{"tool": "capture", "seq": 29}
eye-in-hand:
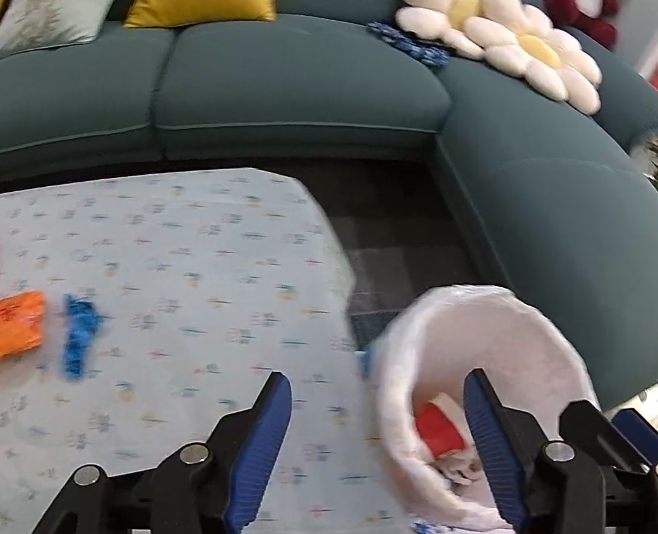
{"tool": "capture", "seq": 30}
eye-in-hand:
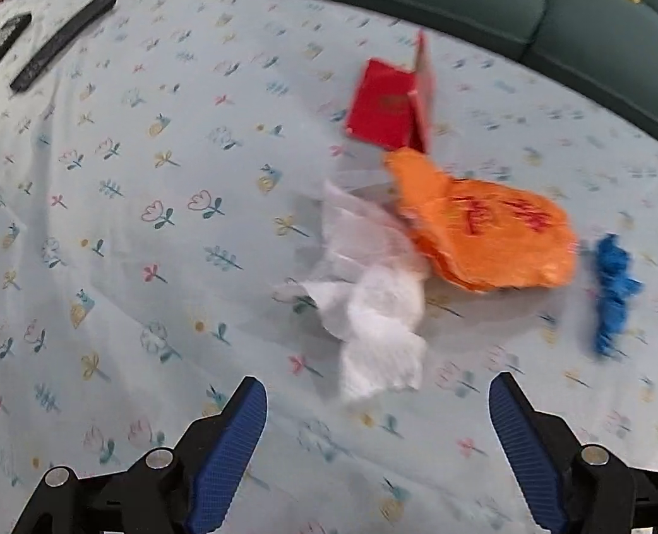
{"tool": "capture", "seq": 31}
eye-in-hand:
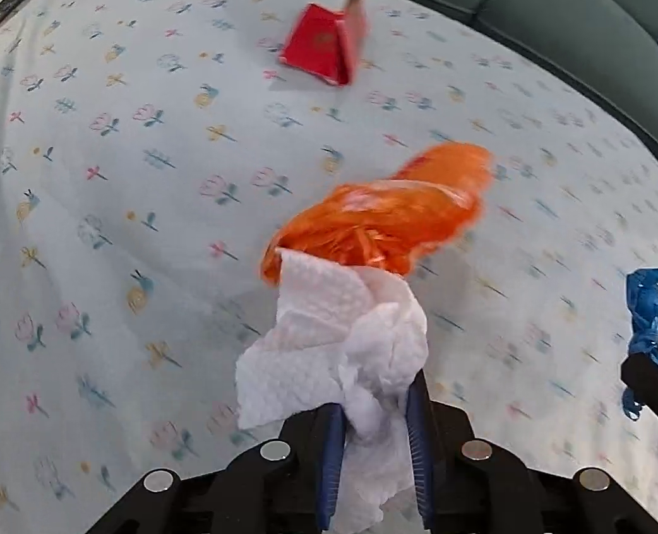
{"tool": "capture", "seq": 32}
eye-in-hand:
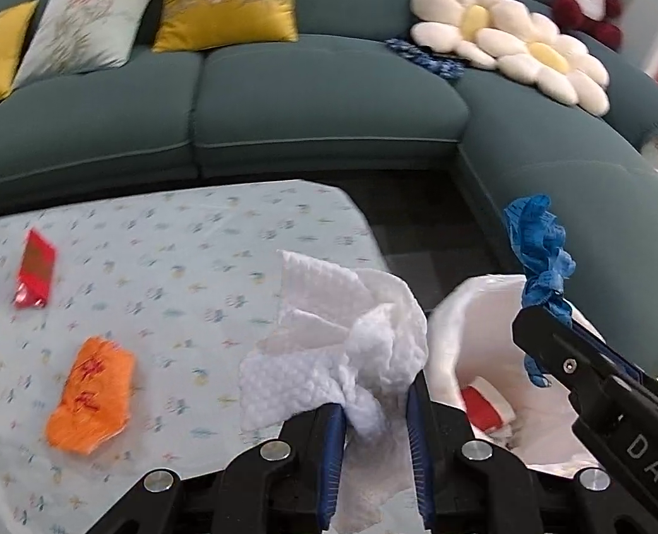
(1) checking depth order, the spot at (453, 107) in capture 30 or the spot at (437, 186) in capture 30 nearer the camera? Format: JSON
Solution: {"estimate": "spot at (437, 186) in capture 30"}
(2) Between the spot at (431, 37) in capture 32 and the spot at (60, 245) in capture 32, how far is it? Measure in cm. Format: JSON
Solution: {"estimate_cm": 124}
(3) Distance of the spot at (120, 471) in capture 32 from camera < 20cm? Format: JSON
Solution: {"estimate": false}
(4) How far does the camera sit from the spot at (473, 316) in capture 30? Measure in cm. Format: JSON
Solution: {"estimate_cm": 21}
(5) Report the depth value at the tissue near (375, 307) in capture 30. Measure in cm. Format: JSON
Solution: {"estimate_cm": 18}
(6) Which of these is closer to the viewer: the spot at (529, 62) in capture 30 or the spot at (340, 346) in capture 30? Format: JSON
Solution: {"estimate": "spot at (340, 346) in capture 30"}
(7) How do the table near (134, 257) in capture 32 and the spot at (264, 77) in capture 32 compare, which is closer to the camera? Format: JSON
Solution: {"estimate": "table near (134, 257) in capture 32"}
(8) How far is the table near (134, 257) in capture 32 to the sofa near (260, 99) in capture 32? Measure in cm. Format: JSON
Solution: {"estimate_cm": 54}
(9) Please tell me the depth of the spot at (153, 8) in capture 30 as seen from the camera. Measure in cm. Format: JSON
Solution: {"estimate_cm": 31}
